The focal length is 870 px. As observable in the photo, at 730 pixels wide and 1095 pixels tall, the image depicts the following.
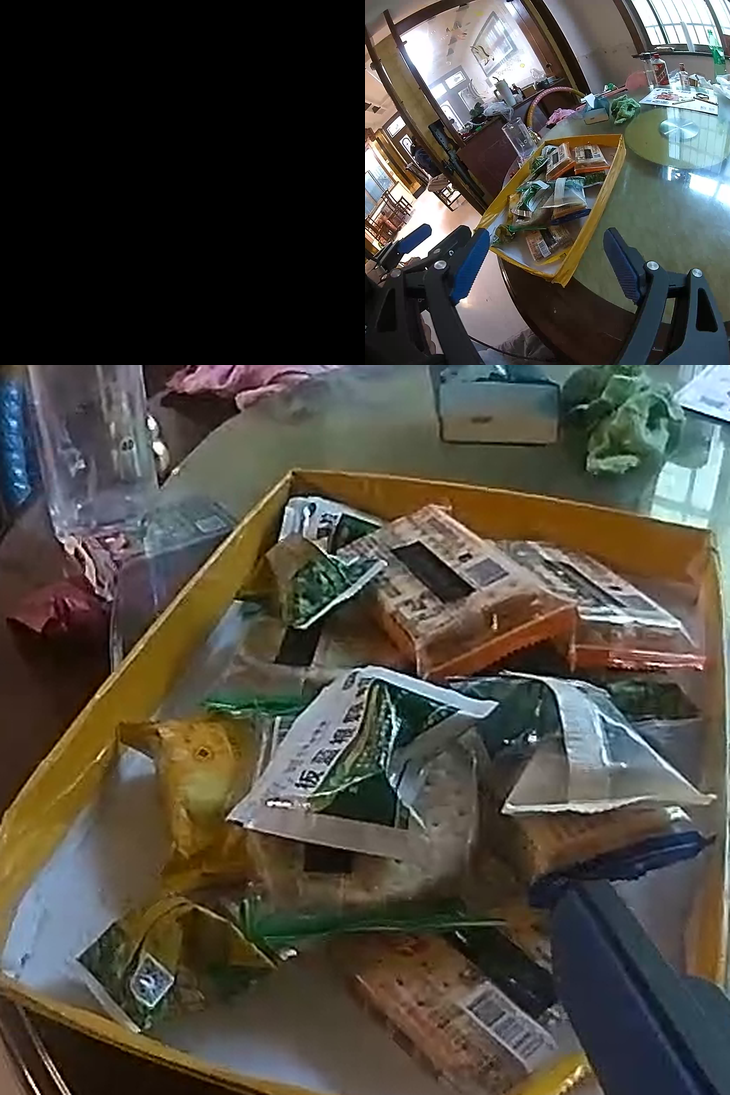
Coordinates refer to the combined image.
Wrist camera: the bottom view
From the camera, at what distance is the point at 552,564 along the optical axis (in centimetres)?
39.0

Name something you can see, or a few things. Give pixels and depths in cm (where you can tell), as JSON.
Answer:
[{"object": "tissue box", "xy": [489, 381], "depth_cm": 56.6}, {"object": "small yellow-green sachet", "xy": [166, 964], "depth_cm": 24.3}, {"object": "crumpled green cloth", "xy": [622, 416], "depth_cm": 57.1}, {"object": "tall clear plastic cup", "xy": [89, 423]}, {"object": "barcoded cracker pack", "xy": [461, 1013], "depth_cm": 24.4}, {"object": "shallow yellow tray", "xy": [53, 795], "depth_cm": 29.4}]

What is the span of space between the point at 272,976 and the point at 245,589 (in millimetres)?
199

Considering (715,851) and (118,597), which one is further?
(118,597)

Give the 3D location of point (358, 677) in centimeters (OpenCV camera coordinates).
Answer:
(-0.2, -1.8, 30.4)

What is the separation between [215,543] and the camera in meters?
0.497

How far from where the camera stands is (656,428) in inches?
23.47

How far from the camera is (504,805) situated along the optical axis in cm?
27.6

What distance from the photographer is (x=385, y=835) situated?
25.9 cm

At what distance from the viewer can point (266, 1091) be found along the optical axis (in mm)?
207

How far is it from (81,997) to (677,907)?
0.200 metres

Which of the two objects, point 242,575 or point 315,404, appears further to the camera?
point 315,404

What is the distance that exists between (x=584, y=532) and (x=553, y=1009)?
0.264 meters

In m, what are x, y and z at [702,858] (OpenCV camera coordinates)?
(0.117, 0.045, 0.282)

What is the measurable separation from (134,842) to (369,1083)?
129 millimetres

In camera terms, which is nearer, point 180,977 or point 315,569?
point 180,977

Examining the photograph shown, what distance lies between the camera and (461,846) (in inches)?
10.52

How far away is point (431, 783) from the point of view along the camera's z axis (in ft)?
0.915
